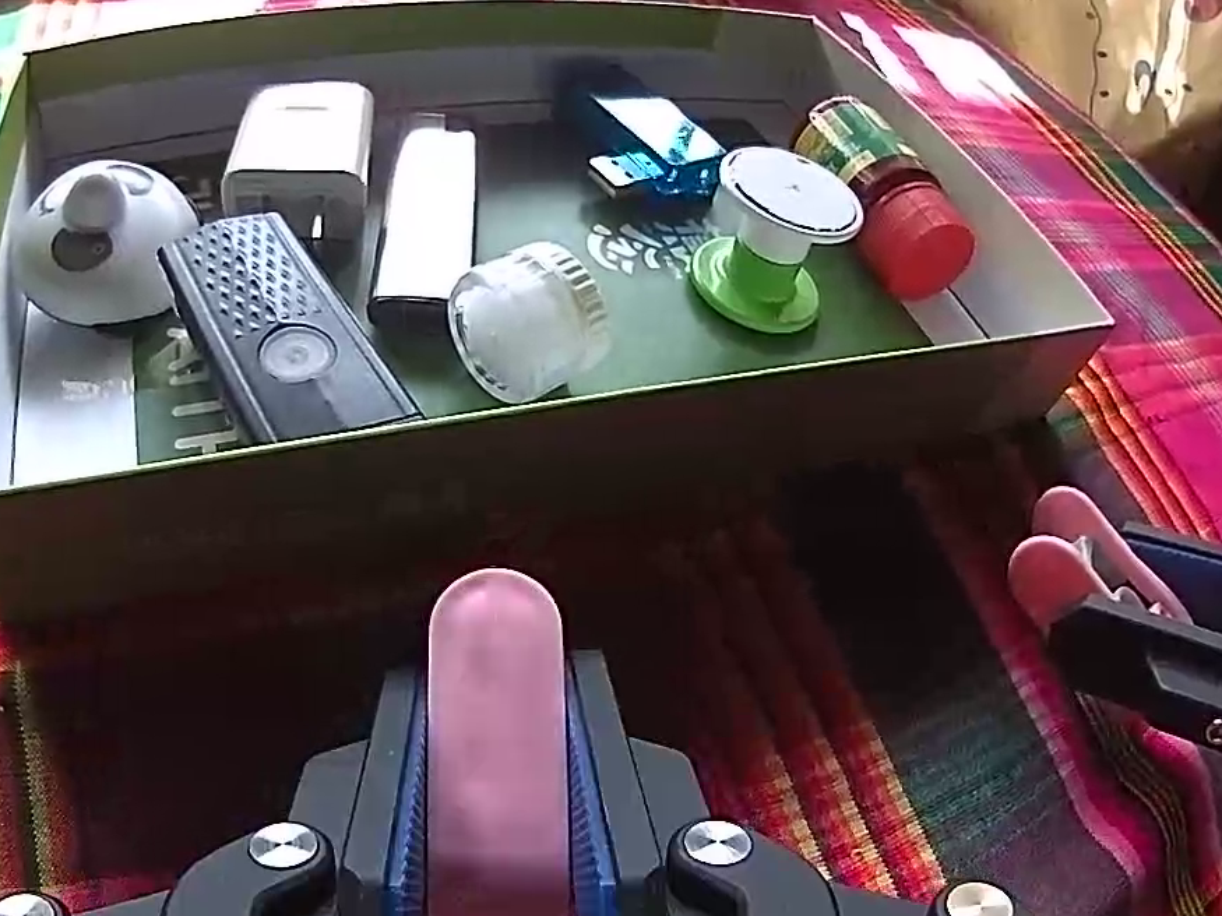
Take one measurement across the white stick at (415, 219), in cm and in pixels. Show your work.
True size ≈ 2.1 cm
Opposite edges: (382, 215), (475, 227)
Size in the image = √((475 − 382)² + (227 − 215)²) = 94 px
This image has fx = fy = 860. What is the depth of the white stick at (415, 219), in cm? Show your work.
Depth = focal length × true size / size in the image = 860 × 2.1 / 94 = 19.2 cm
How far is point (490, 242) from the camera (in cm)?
20.1
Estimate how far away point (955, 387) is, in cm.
15.8
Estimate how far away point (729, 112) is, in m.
0.257
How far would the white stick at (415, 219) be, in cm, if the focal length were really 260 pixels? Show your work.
Depth = focal length × true size / size in the image = 260 × 2.1 / 94 = 5.8 cm
